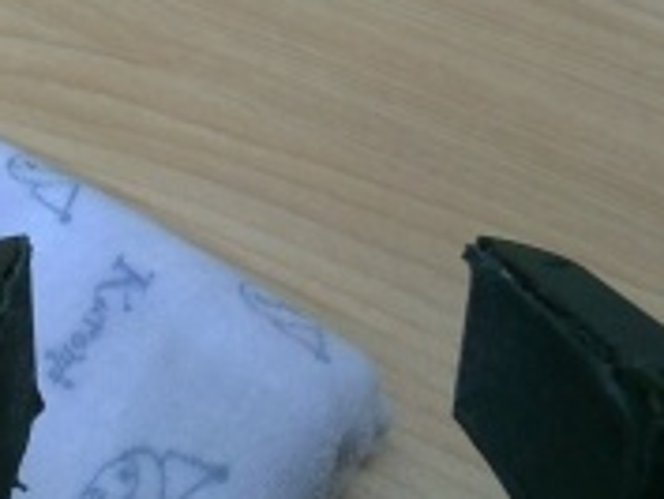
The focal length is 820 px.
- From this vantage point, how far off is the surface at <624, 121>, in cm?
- Its depth is about 21.2 centimetres.
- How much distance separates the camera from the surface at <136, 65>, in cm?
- 21.4 centimetres.
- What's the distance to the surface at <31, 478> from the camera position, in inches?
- 5.0 inches or so.
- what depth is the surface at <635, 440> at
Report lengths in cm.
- Close to 7.5 centimetres.
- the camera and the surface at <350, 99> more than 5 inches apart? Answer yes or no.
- yes
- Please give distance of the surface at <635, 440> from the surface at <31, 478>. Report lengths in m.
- Best guess: 0.094 metres.
